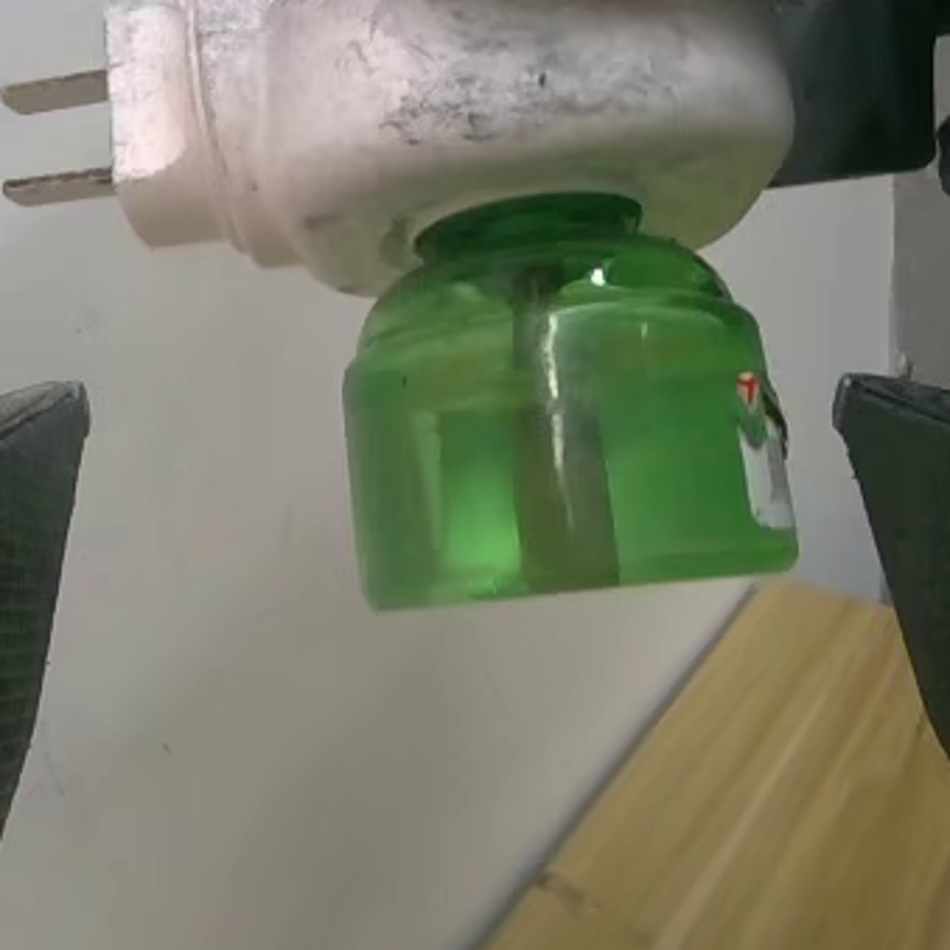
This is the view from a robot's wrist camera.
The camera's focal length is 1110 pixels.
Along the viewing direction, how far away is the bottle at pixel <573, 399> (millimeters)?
98 millimeters
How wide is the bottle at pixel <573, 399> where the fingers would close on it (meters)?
0.040 meters
